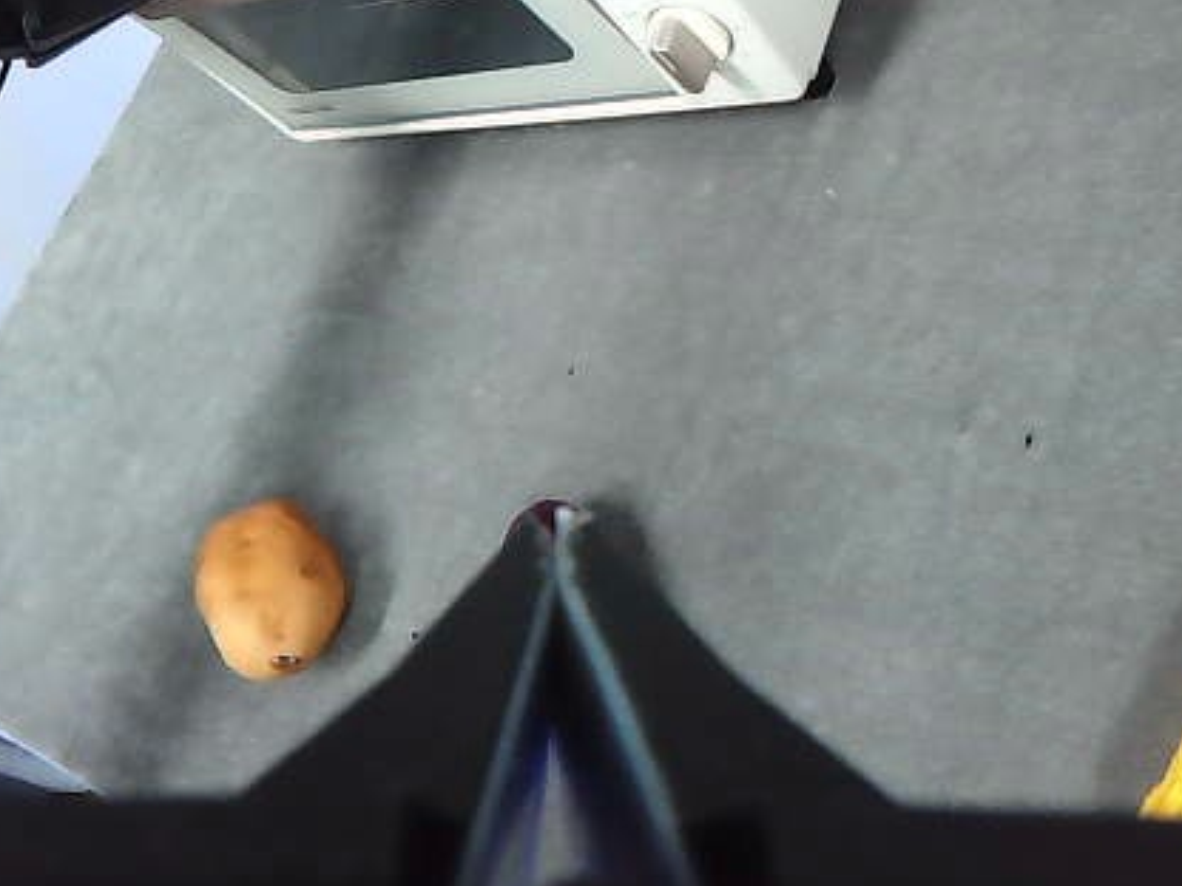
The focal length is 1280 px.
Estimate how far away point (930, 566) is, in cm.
44.5
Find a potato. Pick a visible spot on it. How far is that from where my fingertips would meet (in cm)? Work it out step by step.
Where the fingertips would meet: pixel (566, 548), depth ≈ 13.4 cm
Potato: pixel (271, 589), depth ≈ 56.9 cm
Ahead = object depth - fingertip depth = 56.9 - 13.4 = 43.5 cm
Right of the fingertips ≈ -13.2 cm
Down from the fingertips ≈ 10.2 cm
Straight-line distance = √(ahead² + right² + down²) = √(43.5² + (-13.2)² + 10.2²) = 46.6 cm
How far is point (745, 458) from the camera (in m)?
0.51
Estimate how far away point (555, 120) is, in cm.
64.3
